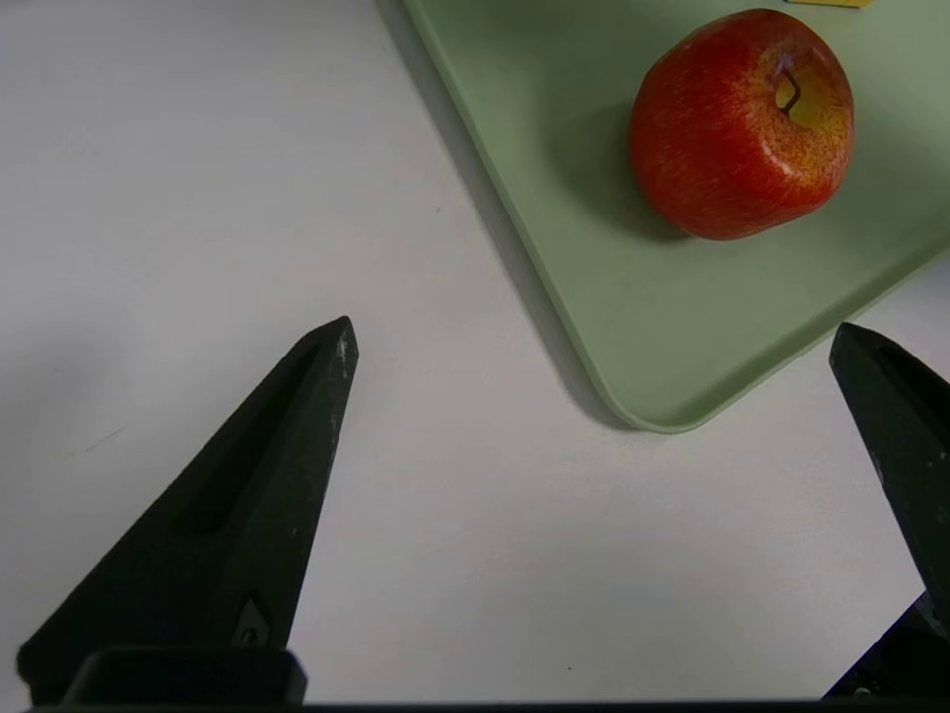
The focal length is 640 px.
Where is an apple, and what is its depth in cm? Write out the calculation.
Pixel: (740, 125)
Edges: (633, 165), (848, 85)
Apparent size = √((848 − 633)² + (165 − 85)²) = 229 px
True size ≈ 8.0 cm
Distance from the camera = focal length × true size / apparent size = 640 × 8.0 / 229 = 22.4 cm
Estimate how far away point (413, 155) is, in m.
0.233
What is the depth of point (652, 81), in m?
0.228
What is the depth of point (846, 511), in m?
0.297
